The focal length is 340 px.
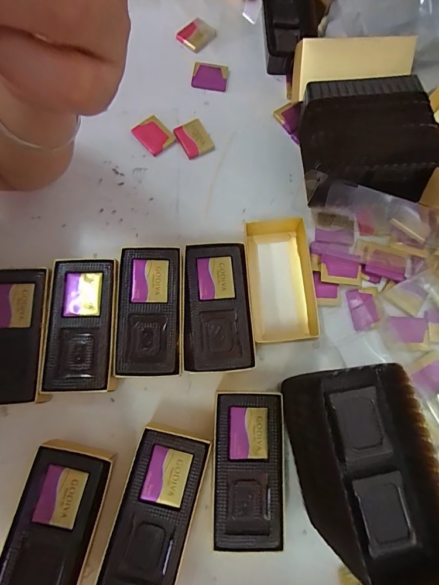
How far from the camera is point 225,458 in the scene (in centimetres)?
26.7

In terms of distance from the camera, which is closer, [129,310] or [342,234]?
[129,310]

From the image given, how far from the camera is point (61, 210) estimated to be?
0.343 m

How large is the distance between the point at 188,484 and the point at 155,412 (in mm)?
65

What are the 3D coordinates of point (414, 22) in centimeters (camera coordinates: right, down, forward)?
(22.5, -31.2, 38.7)

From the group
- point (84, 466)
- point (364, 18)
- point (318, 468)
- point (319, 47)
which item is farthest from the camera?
point (364, 18)

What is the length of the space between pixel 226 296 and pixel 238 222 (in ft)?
0.306

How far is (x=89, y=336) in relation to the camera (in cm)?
28.6

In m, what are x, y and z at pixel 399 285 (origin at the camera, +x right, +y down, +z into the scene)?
(0.180, -0.007, 0.335)

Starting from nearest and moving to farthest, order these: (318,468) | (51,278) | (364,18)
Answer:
(318,468) → (51,278) → (364,18)

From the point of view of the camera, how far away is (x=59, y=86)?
0.305 ft

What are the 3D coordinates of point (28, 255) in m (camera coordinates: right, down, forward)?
(-0.189, -0.037, 0.333)

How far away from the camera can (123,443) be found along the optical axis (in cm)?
29.1

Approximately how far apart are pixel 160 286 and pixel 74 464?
0.505 feet

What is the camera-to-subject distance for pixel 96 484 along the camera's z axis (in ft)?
0.838

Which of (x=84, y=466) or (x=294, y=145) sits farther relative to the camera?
(x=294, y=145)

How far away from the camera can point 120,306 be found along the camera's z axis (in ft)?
0.959

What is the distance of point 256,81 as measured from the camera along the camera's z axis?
40.6cm

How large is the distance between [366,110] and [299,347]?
0.230m

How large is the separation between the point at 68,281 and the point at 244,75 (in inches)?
12.63

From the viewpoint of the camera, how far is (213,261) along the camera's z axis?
306 millimetres

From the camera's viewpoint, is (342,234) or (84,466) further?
(342,234)

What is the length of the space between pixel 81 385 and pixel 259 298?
17.5 cm
